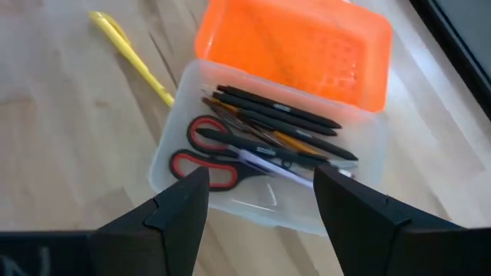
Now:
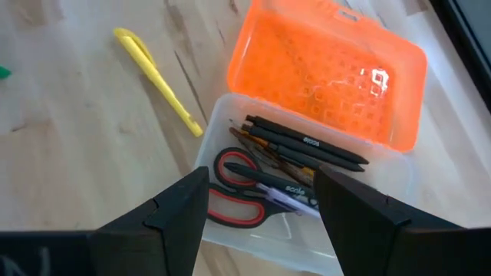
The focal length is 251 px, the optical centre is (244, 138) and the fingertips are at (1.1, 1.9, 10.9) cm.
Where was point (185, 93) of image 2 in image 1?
[158, 68]
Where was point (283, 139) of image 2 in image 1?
[254, 106]
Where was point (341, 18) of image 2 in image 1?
out of view
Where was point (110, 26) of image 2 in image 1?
[87, 10]
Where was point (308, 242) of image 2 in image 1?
[284, 204]
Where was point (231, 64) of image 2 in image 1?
[199, 37]
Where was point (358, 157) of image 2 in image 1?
[331, 122]
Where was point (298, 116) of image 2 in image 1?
[268, 82]
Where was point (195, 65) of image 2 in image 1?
[168, 43]
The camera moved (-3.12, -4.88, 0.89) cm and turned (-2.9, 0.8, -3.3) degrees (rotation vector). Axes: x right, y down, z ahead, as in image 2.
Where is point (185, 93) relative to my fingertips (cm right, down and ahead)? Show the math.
Same point in image 1: (158, 68)
Lens distortion: small
Corrected for the turn = (158, 68) rotated by (2.9, -0.8, 3.3) degrees = (157, 49)
Shift in y = 49 - 93 = -44 px
Pixels from centre = 49 - 138 = -89 px
Depth = (focal length * move down - pixels from centre * move ahead) / shift = (251 * (-4.88) - (-89) * 0.89) / (-44) = (-1224.88 - (-79.21)) / (-44) = -1145.67 / (-44) = 26.0 cm
Right of the camera = (x - centre x) * depth / focal length = (185 - 244) * 26.0 / 251 = -6.1 cm
Down from the camera = (y - centre y) * depth / focal length = (93 - 138) * 26.0 / 251 = -4.7 cm
From the fingertips = (right, down, depth) - fingertips = (-6.1, -4.7, 26.0) - (1.1, 1.9, 10.9) = (-7.2, -6.6, 15.1) cm
Is that point where the fingertips would close? no
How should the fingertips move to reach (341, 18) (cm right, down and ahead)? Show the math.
Same point in image 1: out of view, so can't triangulate
Depth by eye ~ 28.4 cm
Right of the camera = (x - centre x) * depth / focal length = (341 - 244) * 28.4 / 251 = 11.0 cm
Down from the camera = (y - centre y) * depth / focal length = (18 - 138) * 28.4 / 251 = -13.6 cm
From the fingertips = (right, down, depth) - fingertips = (11.0, -13.6, 28.4) - (1.1, 1.9, 10.9) = (9.9, -15.5, 17.5) cm
Is that point where the fingertips would close? no
